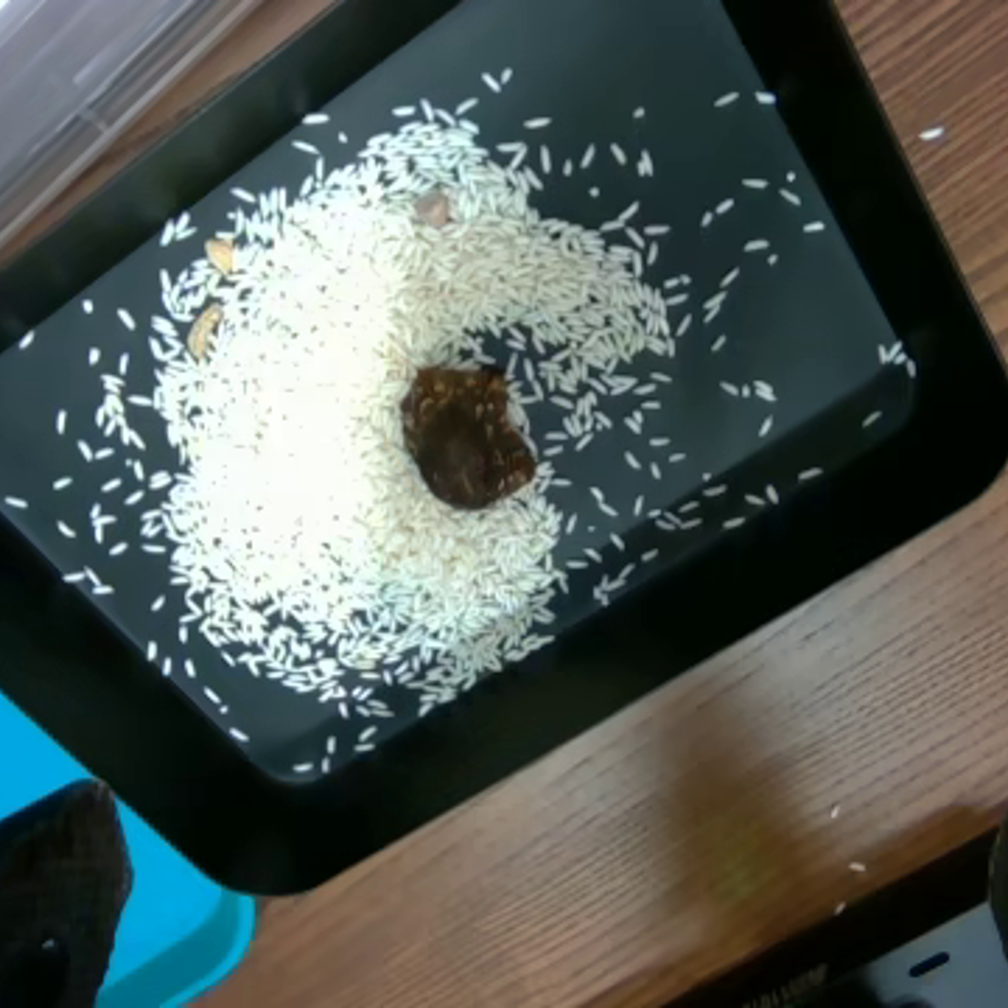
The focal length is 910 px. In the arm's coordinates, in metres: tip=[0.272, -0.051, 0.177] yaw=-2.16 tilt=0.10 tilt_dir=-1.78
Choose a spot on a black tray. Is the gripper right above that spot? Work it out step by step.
Black tray: pixel (273, 827)
Where the gripper would land: (502, 381)
Gap right in the image ≈ -0.079 m
Gap up in the image ≈ -0.148 m
Image right, in the arm's axes = (cos(yaw), sin(yaw)) = (cos(-2.16), sin(-2.16)) = (-0.556, -0.831)
Image up, in the arm's axes = (-sin(yaw), cos(yaw)) = (0.831, -0.556)
Move = gap right * image right + gap up * image up = -0.079 * (-0.556, -0.831) + (-0.148) * (0.831, -0.556) = (-0.079, 0.148) m
Goal = tip + move = (0.272, -0.051) + (-0.079, 0.148) = (0.193, 0.097) m
Distance to move = sqrt((-0.079)^2 + 0.148^2) = 0.168 m
Lined up (within 0.02 m)? 0.168 >= 0.02, so no
